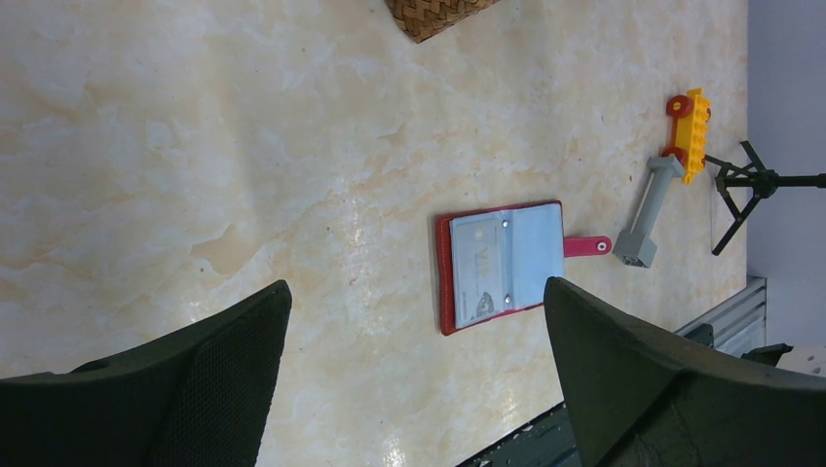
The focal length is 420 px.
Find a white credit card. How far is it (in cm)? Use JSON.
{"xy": [477, 233], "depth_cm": 36.9}
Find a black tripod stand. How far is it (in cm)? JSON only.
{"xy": [752, 177], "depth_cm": 56.6}
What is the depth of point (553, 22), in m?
0.41
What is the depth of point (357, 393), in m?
0.33
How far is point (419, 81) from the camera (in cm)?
33.7
